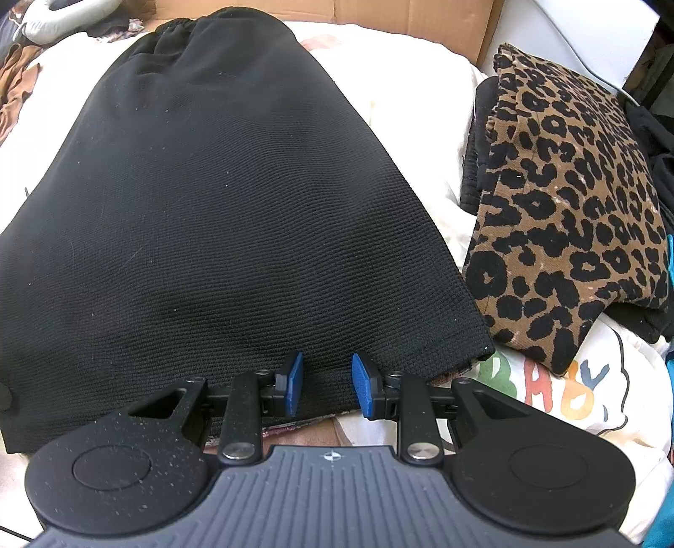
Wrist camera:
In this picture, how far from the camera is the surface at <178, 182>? 18.8 cm from the camera.
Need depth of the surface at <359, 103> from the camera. 27.2 cm.
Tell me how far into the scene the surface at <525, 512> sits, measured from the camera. Approximately 3.6 cm.
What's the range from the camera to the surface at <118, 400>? Close to 12.7 cm.
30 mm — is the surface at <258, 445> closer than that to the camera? No
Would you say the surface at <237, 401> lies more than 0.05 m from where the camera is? Yes
